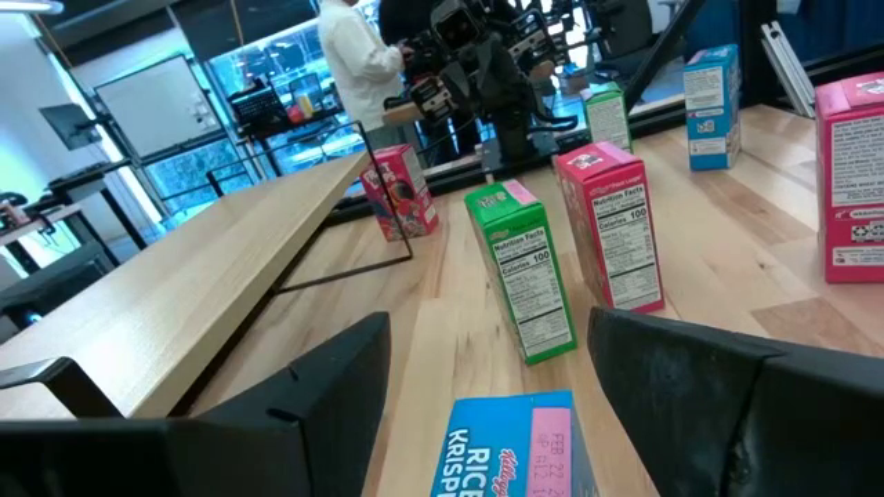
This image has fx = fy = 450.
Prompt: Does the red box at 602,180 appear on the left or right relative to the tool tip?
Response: right

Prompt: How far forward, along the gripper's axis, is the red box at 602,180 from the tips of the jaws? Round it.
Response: 20 centimeters

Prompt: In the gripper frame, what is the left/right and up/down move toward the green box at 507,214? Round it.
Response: 3 centimeters to the right and 2 centimeters down

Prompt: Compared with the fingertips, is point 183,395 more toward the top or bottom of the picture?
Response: bottom

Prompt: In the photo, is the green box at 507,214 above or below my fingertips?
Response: above

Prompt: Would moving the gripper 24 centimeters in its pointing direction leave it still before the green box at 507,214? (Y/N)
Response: N

